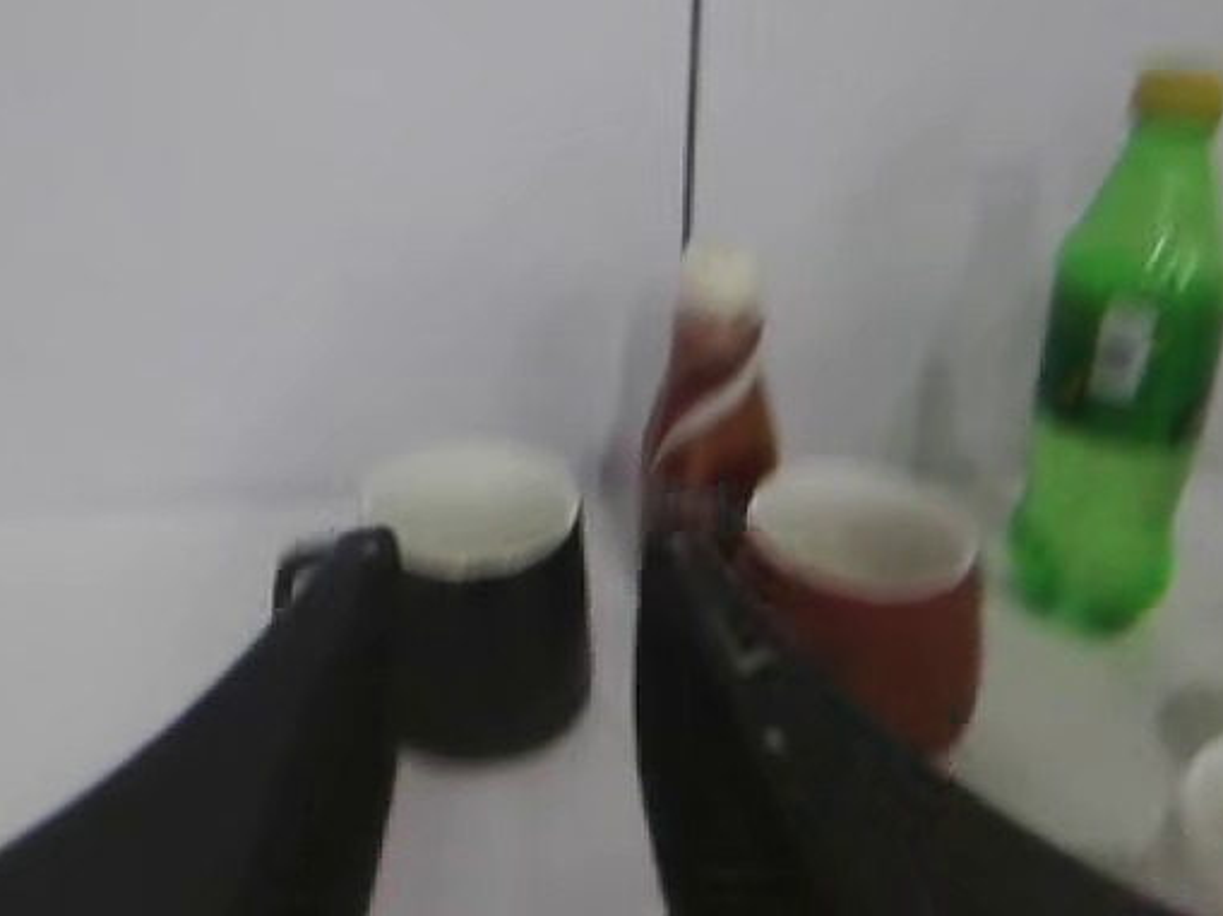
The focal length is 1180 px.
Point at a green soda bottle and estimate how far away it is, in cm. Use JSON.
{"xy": [1147, 265], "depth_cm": 43.6}
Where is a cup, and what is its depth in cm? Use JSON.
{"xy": [858, 554], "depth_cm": 44.6}
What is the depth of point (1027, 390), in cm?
59.1
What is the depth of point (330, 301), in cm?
55.9
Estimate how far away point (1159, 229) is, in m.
0.44
